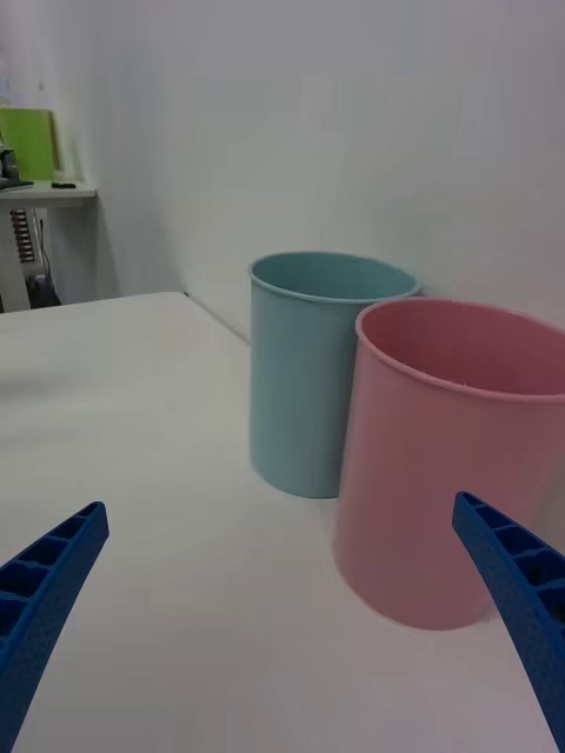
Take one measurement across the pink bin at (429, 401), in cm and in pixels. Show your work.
Real size ~ 26.6 cm
Edge pixels: (436, 629), (469, 303)
Size in the image = sqrt((469 - 436)**2 + (629 - 303)**2) = 328 px
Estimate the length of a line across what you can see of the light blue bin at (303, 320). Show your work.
Real size ~ 25.9 cm
Edge pixels: (258, 471), (342, 254)
Size in the image = sqrt((342 - 258)**2 + (471 - 254)**2) = 233 px
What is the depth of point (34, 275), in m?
3.28
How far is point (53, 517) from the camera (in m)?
0.45
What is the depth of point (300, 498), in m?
0.49
